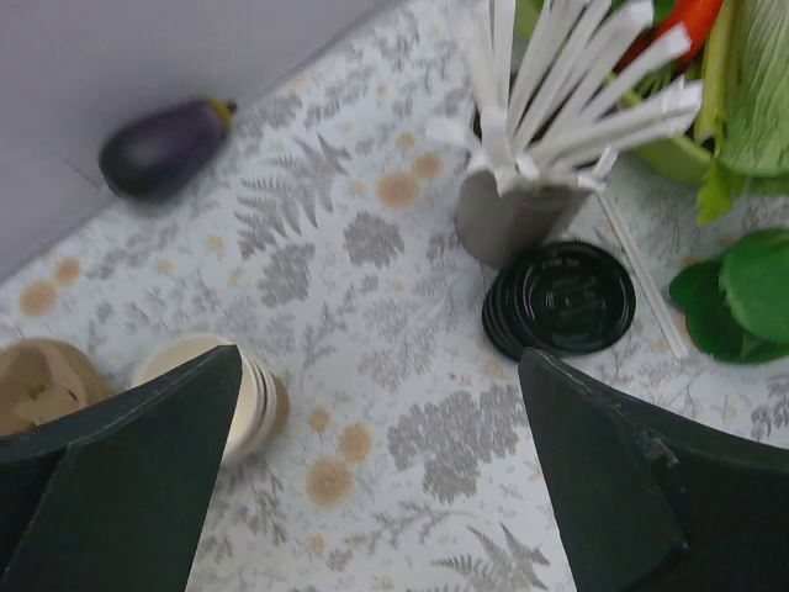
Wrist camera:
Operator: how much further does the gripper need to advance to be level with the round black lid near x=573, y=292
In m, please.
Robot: 0.163
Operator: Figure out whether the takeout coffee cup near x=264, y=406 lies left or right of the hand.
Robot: left
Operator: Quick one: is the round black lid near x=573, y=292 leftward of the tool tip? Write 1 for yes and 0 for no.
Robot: 0
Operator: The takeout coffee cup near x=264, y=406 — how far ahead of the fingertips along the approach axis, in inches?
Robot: 3.0
